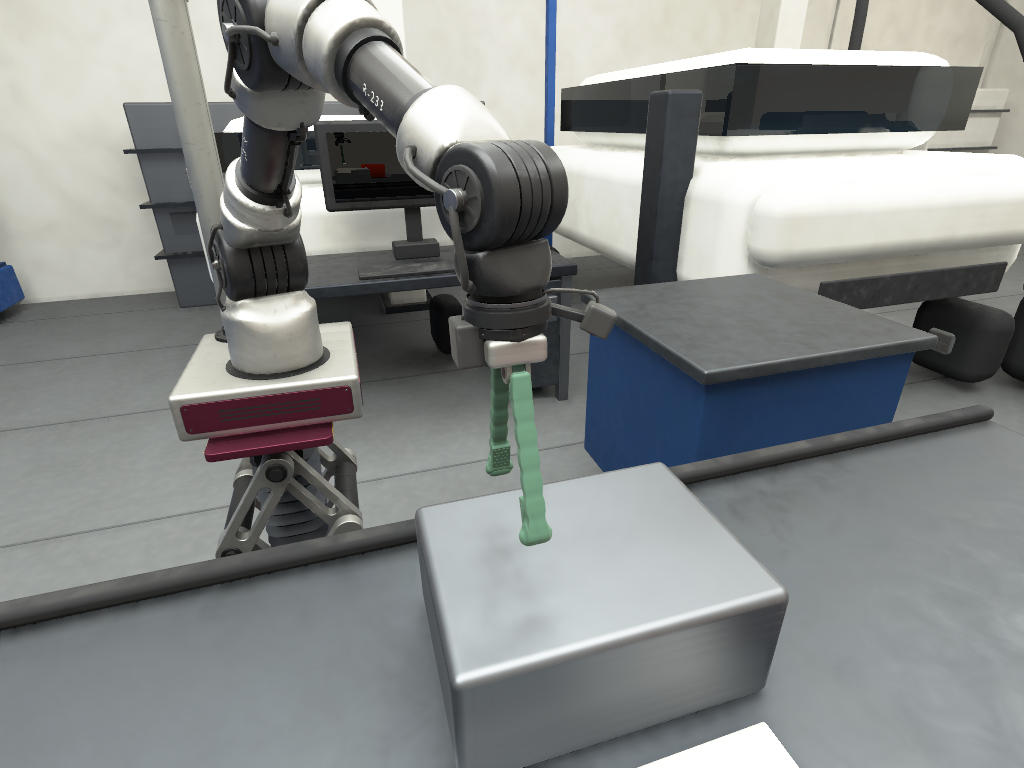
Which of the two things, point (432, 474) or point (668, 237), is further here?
point (668, 237)

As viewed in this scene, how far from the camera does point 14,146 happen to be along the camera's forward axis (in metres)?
4.530

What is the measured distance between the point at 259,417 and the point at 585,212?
3170mm

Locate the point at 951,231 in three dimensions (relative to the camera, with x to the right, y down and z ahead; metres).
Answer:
(1.944, -0.675, 2.442)

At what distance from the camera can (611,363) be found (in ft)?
6.236

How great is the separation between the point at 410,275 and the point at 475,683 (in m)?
2.364

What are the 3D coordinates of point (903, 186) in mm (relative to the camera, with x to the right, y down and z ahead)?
(1652, -833, 2330)

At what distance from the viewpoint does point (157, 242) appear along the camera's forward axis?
510.6cm

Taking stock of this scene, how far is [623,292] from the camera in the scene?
196.7 centimetres

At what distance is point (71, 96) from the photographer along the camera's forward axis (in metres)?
4.508

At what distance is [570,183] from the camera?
3840 mm

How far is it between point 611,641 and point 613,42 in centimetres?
636.6

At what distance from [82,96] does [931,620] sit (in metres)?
6.171

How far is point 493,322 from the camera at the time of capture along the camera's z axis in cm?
40.5

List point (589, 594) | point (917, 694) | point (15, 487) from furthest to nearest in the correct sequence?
point (15, 487) > point (917, 694) > point (589, 594)

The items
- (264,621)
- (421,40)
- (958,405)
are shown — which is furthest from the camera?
(421,40)

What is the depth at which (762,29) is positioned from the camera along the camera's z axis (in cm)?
490.8

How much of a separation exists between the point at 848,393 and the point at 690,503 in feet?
4.108

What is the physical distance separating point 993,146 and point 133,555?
923.1cm

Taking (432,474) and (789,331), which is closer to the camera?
(789,331)

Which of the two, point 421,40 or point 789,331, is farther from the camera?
point 421,40

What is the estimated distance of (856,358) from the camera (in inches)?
58.15

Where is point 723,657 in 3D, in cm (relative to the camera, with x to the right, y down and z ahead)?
(18.4, 23.8, 48.1)
